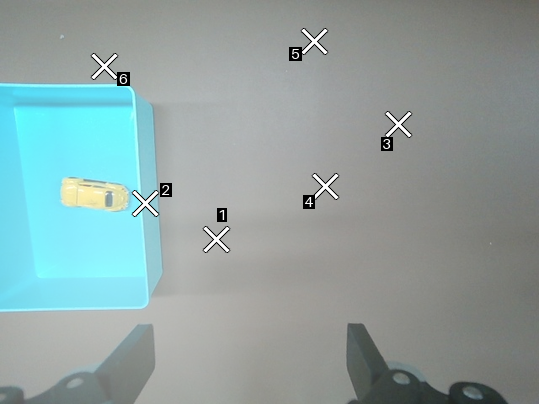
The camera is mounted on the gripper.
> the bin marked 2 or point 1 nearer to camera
bin marked 2
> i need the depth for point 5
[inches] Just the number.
20.1
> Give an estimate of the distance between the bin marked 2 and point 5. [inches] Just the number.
14.2
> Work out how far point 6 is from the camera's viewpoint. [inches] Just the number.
19.9
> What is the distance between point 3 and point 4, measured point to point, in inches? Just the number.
6.2
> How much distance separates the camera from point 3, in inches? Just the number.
21.3
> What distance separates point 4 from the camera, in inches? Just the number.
21.9
